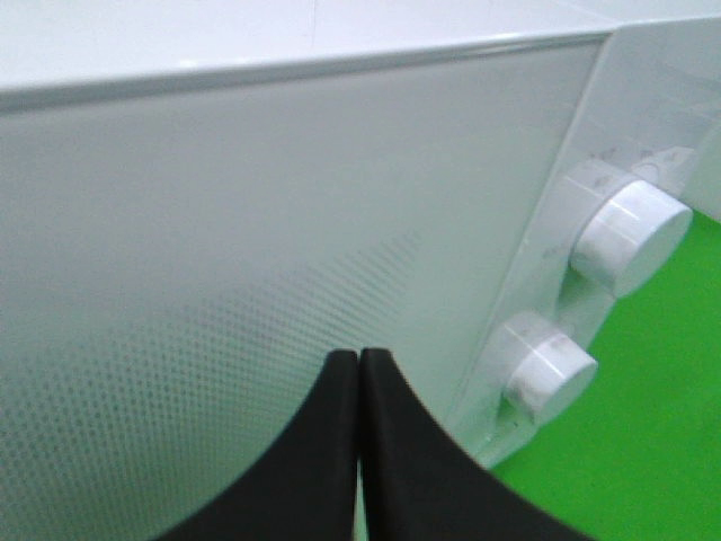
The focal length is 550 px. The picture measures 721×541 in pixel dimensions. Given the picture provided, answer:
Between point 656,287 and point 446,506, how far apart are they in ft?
1.504

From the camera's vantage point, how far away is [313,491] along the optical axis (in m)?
0.069

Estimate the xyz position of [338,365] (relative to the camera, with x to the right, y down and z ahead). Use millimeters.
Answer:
(-4, 23, 107)

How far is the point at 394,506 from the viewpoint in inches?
2.56

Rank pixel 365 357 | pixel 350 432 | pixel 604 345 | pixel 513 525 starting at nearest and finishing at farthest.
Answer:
pixel 513 525 → pixel 350 432 → pixel 365 357 → pixel 604 345

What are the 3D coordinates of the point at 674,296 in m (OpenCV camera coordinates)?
(0.255, 0.041, 0.453)

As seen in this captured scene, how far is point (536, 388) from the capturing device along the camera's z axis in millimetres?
227

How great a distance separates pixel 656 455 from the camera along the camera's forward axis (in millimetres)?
334

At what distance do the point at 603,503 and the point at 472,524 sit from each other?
297 mm

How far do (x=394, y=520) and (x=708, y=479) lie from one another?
346 mm

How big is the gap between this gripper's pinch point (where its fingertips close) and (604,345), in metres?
0.334

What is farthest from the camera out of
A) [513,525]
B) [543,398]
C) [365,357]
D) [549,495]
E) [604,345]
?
[604,345]

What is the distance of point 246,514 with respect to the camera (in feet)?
0.208

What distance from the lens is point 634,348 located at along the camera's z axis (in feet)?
1.321

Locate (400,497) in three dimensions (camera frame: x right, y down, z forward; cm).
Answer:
(0.5, 3.0, 6.7)

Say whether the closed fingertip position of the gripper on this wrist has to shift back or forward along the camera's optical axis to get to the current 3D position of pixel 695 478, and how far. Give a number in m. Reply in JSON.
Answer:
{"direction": "forward", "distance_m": 0.204}

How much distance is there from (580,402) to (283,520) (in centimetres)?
34.1

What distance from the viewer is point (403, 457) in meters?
0.077

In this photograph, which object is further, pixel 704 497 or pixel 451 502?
pixel 704 497

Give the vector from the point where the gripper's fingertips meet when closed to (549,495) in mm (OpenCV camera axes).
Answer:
(105, 105, 188)

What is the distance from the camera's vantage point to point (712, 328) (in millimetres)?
428

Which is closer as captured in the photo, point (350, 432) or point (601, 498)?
point (350, 432)

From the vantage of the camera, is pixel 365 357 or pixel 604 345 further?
pixel 604 345

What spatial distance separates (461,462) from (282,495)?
25 millimetres

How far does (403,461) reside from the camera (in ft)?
0.250
